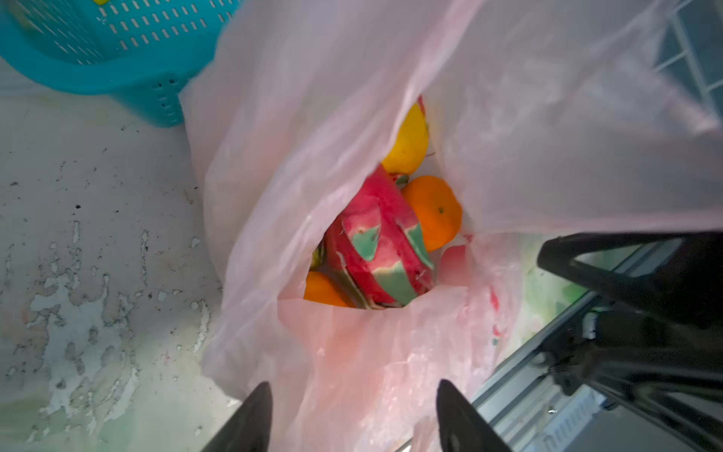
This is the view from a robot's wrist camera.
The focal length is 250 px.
you're the gripper. is the dragon fruit located at 380,250 less than 16cm from your fingertips? Write 1 for yes and 0 for no. 1
